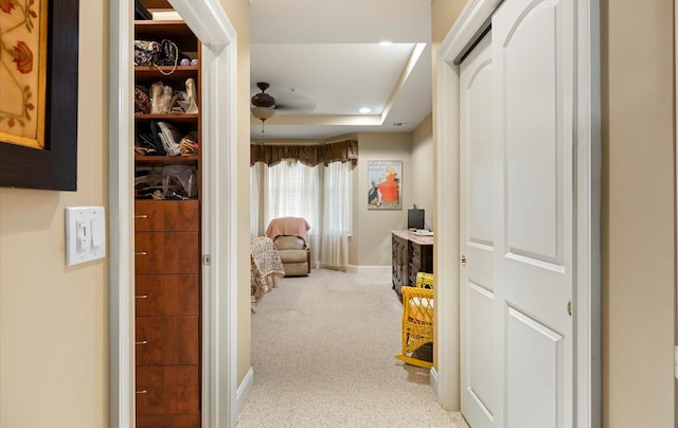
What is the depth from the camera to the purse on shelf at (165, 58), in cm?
182.3
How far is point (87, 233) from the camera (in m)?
0.695
